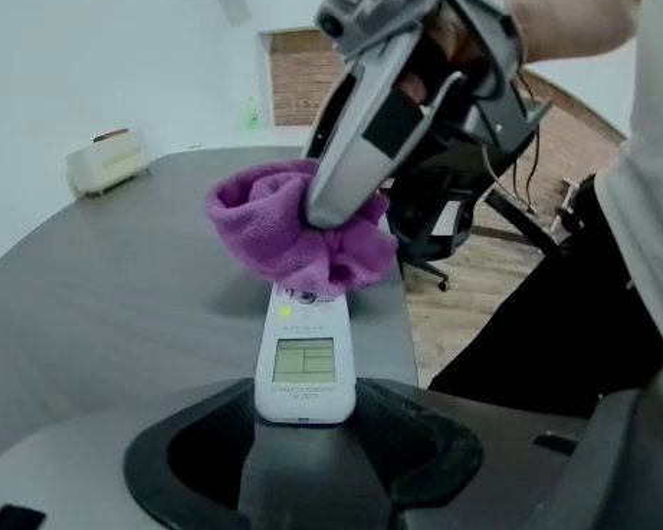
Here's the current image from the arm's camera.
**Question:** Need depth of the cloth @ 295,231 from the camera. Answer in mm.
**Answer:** 110 millimeters

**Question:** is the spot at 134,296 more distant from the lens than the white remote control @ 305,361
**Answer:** Yes

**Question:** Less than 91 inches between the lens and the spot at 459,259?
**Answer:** Yes

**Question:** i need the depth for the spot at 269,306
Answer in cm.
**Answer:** 11.8 centimeters

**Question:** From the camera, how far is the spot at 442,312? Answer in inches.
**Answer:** 42.5 inches

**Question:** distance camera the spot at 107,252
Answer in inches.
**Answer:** 7.5 inches

